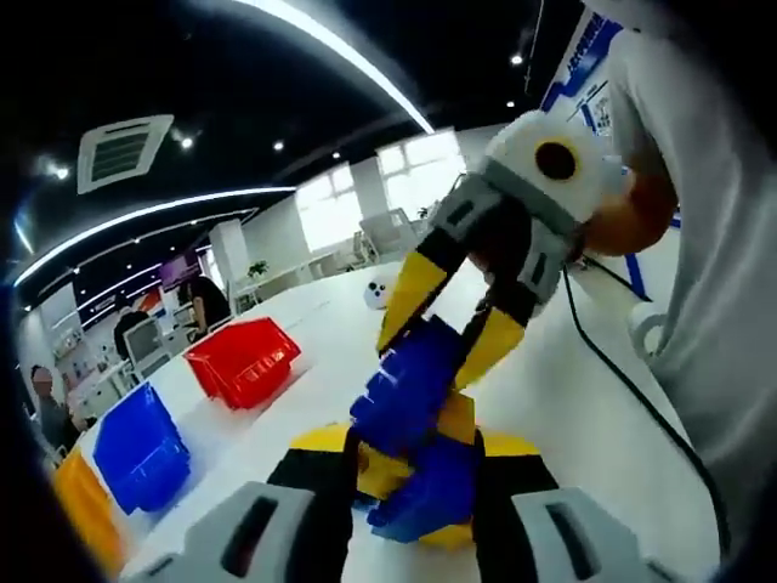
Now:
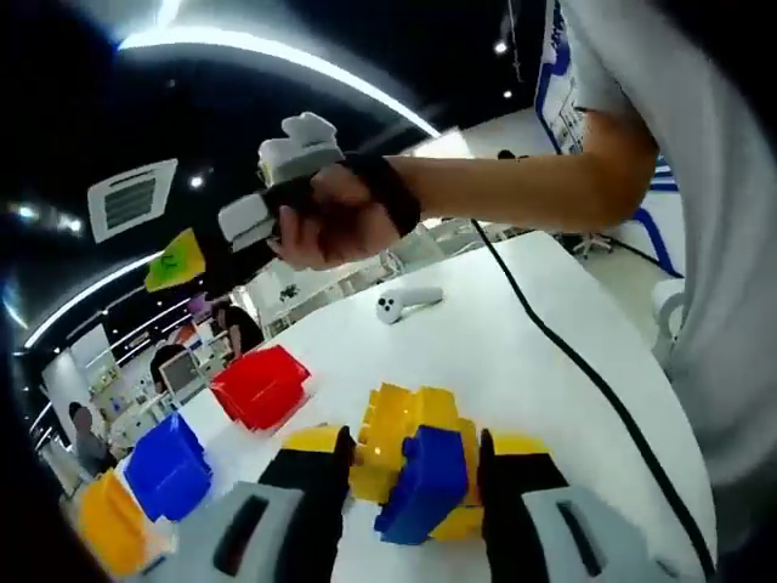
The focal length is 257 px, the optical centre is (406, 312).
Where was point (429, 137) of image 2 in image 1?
[422, 133]
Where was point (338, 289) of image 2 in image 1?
[308, 271]
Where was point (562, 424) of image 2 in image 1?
[573, 413]
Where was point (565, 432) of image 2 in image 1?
[576, 420]
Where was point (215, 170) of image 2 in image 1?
[205, 133]
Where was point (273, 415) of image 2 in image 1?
[259, 394]
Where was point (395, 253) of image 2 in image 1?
[372, 241]
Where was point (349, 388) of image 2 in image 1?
[342, 370]
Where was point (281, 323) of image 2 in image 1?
[247, 299]
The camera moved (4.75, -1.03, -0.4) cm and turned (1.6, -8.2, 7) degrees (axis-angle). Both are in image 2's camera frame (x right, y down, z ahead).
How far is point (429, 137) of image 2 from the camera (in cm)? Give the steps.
Same point in image 1: (422, 133)
Lens distortion: too large to triangulate
Depth by eye ≈ 419.4 cm
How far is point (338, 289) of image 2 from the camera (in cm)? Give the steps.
Same point in image 1: (308, 271)
Lens distortion: small
Corrected for the turn = (308, 271) rotated by (-1.6, 8.2, -7) degrees = (345, 289)
Shift in x = 345 − 338 = 7 px, too small to triangulate
Depth by eye ≈ 441.8 cm
